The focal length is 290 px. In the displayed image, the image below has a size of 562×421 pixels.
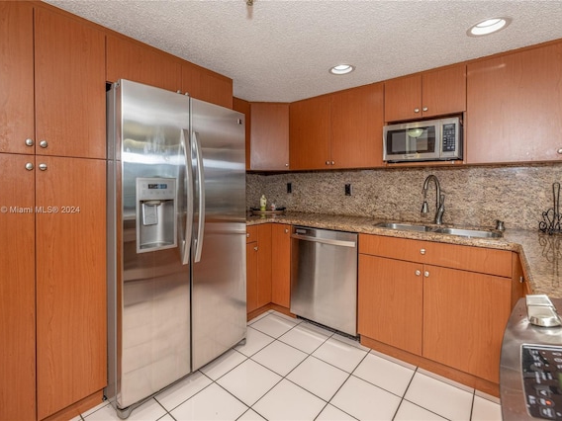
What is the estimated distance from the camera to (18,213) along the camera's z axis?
52.9 inches

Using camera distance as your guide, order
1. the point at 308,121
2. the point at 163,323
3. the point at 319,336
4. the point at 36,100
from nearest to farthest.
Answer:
the point at 36,100
the point at 163,323
the point at 319,336
the point at 308,121

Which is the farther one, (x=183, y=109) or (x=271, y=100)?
(x=271, y=100)

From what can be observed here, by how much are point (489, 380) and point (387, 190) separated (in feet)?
5.24

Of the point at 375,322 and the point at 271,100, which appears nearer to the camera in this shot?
the point at 375,322

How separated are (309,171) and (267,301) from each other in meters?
1.49

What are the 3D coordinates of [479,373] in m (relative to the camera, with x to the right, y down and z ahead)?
(1.22, 1.01, 1.85)

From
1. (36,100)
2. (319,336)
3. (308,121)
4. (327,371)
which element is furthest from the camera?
(308,121)

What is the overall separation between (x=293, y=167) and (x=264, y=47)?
1.35 m

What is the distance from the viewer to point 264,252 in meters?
2.77

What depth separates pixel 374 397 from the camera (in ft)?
5.88

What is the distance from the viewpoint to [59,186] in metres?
1.47

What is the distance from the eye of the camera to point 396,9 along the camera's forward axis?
1519 mm

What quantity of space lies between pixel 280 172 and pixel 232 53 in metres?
1.71

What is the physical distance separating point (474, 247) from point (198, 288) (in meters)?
1.77

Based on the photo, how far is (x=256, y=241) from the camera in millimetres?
2671

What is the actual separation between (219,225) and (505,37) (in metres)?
2.13

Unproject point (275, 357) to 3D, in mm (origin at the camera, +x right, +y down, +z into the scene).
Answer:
(-44, 1107, 2191)

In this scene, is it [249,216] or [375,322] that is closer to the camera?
[375,322]

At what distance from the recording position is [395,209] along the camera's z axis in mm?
2762

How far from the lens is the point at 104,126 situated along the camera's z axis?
162 cm

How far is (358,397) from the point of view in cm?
179

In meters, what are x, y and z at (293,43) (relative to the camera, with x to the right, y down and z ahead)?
(0.08, -1.06, 1.86)
